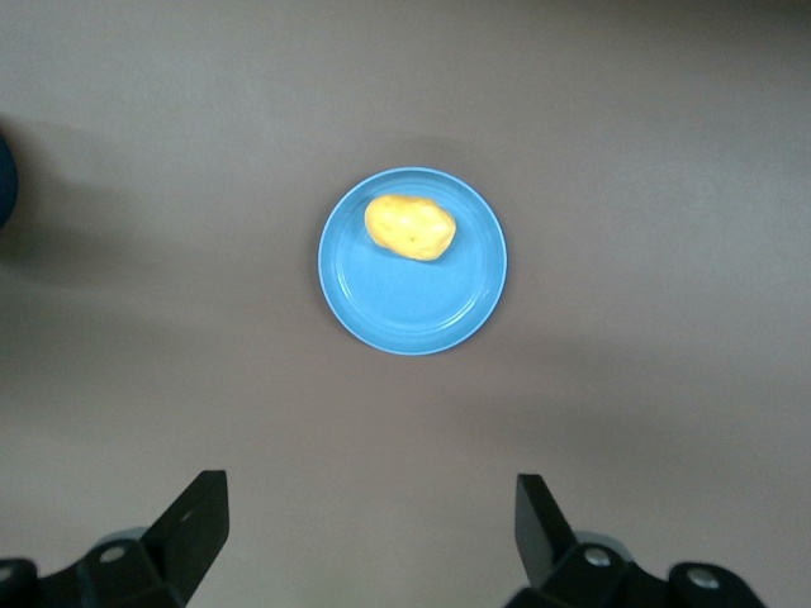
1. How wide does the potato measure? A rough figure will do. Reply in plain English.
The potato: about 6 centimeters.
2. Is the light-blue plate's width under 10 centimeters?
No
3. length the potato please
A rough figure will do. Reply in plain English.
9 centimeters.
4. Where along the depth axis is the light-blue plate, counting from the camera? A rough figure will do. Reply in plain English.
I'd estimate 54 centimeters.
